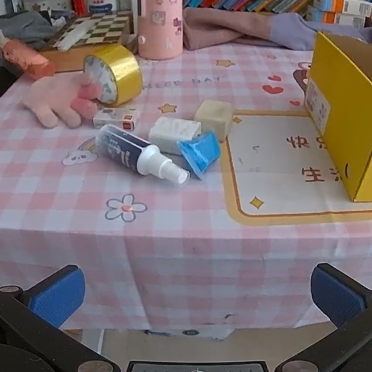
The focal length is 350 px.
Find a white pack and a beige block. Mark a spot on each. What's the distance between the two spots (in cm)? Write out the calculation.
White pack: pixel (174, 131), depth ~ 38.3 cm
Beige block: pixel (214, 117), depth ~ 40.7 cm
Gap across the image ~ 4.9 cm
Depth gap = 40.7 - 38.3 = 2.4 cm
Total distance = sqrt(gap across the image**2 + depth gap**2) = sqrt(4.9**2 + 2.4**2) = 5.5 cm
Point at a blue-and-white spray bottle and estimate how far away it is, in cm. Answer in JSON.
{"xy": [136, 152], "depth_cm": 34.8}
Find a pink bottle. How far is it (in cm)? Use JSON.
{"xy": [24, 56], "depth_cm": 52.2}
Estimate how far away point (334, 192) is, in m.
0.354
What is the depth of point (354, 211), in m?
0.333
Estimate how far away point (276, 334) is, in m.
0.972
